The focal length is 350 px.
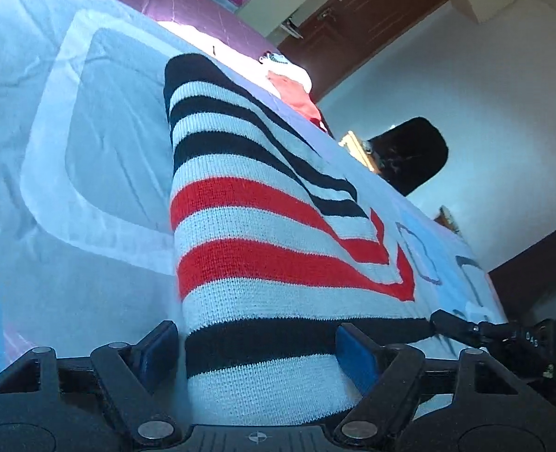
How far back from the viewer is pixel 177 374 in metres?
0.13

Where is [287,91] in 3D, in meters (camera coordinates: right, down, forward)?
(0.042, -0.556, 1.372)

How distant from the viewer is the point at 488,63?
8.137 ft

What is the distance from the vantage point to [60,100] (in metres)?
0.17

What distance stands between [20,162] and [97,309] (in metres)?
0.08

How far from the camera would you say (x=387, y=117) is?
10.360ft

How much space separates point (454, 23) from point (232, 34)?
2.66 metres

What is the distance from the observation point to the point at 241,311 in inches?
5.11

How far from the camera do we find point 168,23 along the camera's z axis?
0.99m

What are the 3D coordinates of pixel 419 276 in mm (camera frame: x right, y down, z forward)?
(214, 74, 496)

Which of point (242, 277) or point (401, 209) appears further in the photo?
point (401, 209)

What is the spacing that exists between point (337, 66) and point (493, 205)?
209.7cm

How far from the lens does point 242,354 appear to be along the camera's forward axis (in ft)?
0.40

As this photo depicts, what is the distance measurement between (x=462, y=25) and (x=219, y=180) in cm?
373.5

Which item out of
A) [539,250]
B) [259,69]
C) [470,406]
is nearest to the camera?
[470,406]

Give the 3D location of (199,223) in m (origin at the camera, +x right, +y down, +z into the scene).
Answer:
(-0.034, -0.001, 0.151)

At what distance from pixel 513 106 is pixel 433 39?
3.770ft

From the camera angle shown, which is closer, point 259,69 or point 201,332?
point 201,332

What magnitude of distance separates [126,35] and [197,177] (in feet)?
0.66

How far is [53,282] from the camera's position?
4.53 inches

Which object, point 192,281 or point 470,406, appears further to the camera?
point 192,281

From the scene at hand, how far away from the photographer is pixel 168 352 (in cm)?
12.1

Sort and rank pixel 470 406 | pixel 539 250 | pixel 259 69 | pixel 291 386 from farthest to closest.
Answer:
1. pixel 539 250
2. pixel 259 69
3. pixel 291 386
4. pixel 470 406
